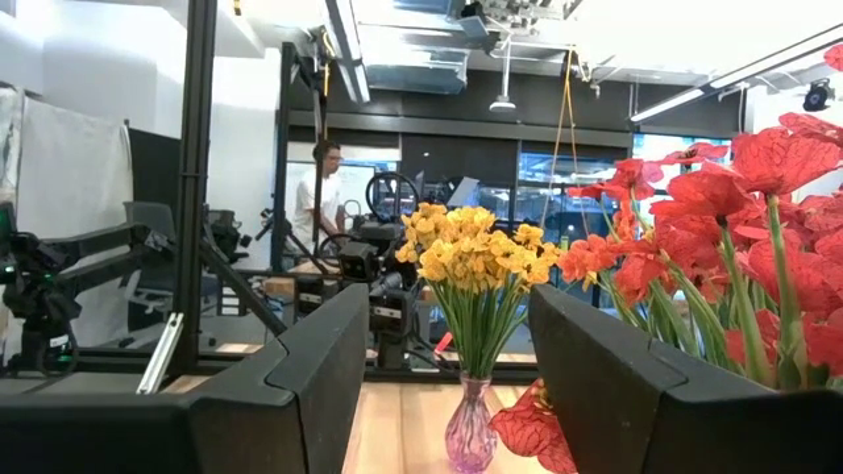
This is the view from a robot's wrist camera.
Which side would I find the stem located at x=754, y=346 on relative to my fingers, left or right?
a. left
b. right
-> b.
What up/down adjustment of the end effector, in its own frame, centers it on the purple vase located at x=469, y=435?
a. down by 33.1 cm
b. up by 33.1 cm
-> a.
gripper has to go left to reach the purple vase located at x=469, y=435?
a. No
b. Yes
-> a.
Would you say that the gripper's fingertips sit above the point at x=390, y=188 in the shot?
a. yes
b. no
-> b.
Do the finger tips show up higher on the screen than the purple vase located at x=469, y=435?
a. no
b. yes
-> b.
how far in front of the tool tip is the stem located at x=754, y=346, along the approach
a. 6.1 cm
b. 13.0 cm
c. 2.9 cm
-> a.
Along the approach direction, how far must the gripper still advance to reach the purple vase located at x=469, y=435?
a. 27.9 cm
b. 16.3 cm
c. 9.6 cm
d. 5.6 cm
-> a.
